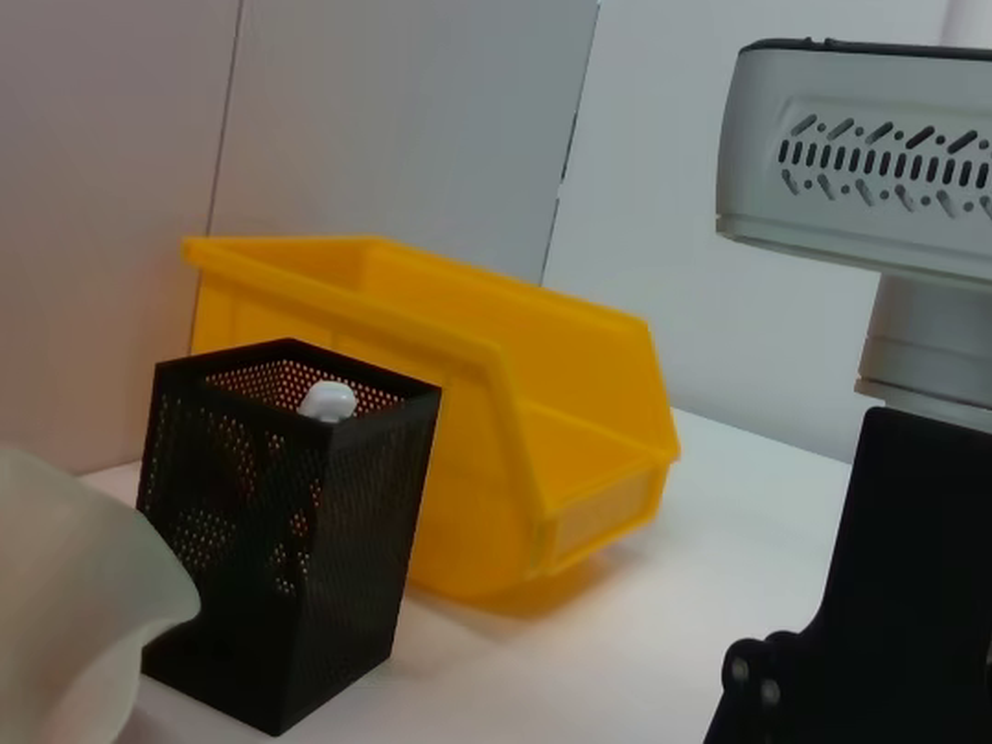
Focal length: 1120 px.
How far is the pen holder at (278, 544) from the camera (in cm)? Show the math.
Real size ≈ 9.6 cm
Edge pixels: (139, 510), (408, 562)
Size in pixels = sqrt((408 - 139)^2 + (562 - 510)^2) = 274 px
Distance = focal length * real size / size in pixels = 1120 * 9.6 / 274 = 39.2 cm
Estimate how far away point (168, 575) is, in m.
0.355
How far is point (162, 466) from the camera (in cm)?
37.7
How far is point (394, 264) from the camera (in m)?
0.628
